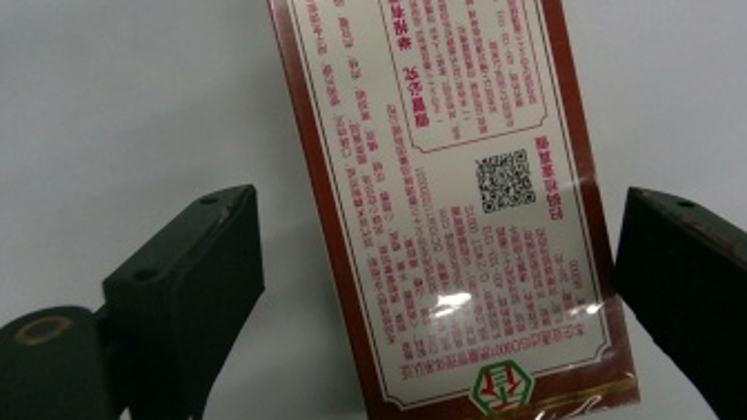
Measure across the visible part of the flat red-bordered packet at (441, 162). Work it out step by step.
Physical span ≈ 6.0 cm
Edges: (313, 193), (585, 128)
Span in the image = √((585 − 313)² + (193 − 128)²) = 280 px
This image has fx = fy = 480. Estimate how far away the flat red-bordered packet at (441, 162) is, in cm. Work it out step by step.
Distance from the camera = focal length × physical span ÷ span in the image = 480 × 6.0 ÷ 280 = 10.3 cm
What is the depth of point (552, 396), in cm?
10.4
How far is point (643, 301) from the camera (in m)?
0.08
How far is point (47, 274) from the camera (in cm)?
12.7
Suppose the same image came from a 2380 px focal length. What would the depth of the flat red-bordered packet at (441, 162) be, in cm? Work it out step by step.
Distance from the camera = focal length × physical span ÷ span in the image = 2380 × 6.0 ÷ 280 = 51.0 cm
